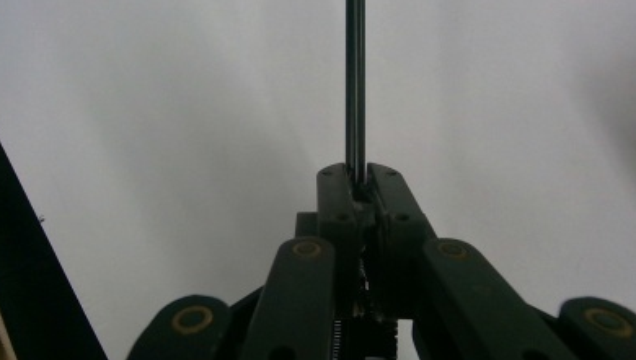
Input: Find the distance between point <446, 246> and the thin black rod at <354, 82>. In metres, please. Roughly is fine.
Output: 0.06 m
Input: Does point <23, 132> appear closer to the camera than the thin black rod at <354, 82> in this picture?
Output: nope
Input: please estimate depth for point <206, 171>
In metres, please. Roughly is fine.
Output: 0.18 m
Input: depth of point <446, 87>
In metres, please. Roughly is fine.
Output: 0.17 m
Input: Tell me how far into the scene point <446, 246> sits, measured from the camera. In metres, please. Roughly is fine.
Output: 0.07 m
